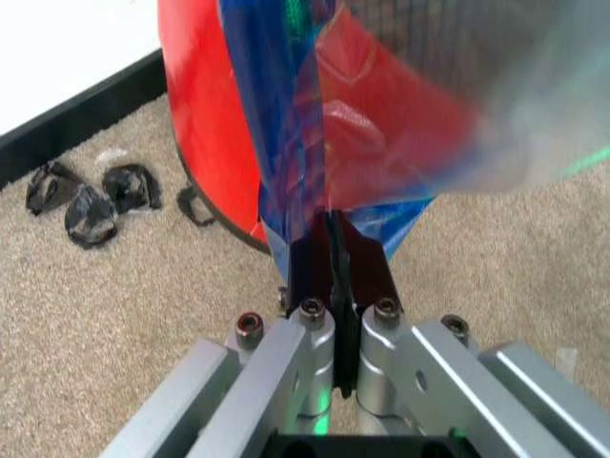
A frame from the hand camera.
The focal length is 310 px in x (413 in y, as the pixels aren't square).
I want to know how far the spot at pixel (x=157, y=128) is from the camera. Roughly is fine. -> The z-distance from the camera to the spot at pixel (x=157, y=128) is 436 millimetres.
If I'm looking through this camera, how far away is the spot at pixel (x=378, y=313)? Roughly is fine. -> As far as I can tell, the spot at pixel (x=378, y=313) is 90 millimetres from the camera.
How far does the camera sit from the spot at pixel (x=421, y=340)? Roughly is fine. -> Seen from the camera, the spot at pixel (x=421, y=340) lies at a depth of 74 millimetres.
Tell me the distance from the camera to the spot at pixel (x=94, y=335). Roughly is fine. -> Relative to the camera, the spot at pixel (x=94, y=335) sits at a depth of 348 millimetres.
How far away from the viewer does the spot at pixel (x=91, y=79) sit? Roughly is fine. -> Relative to the camera, the spot at pixel (x=91, y=79) sits at a depth of 388 millimetres.
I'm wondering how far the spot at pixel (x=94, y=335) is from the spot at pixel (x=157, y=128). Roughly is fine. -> The real-world distance between the spot at pixel (x=157, y=128) and the spot at pixel (x=94, y=335) is approximately 219 millimetres.
